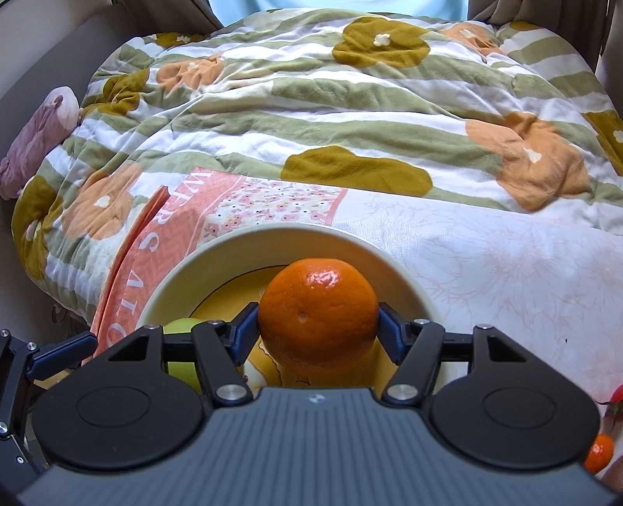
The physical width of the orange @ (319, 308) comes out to two inches.
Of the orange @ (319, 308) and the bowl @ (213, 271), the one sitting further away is the bowl.
